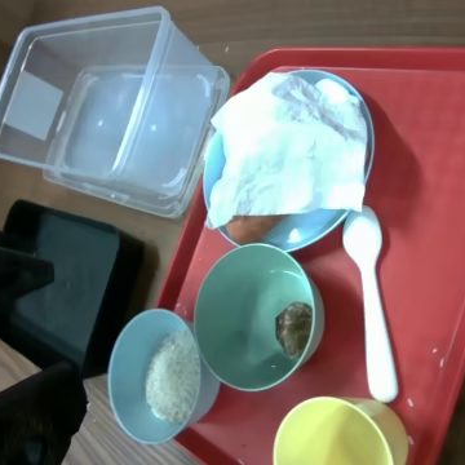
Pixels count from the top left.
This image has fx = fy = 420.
Measured against the claw, the white spoon @ (372, 297) lies right.
The arm's lateral step to align the jaws with the light blue plate @ (310, 229) is 28 mm right.
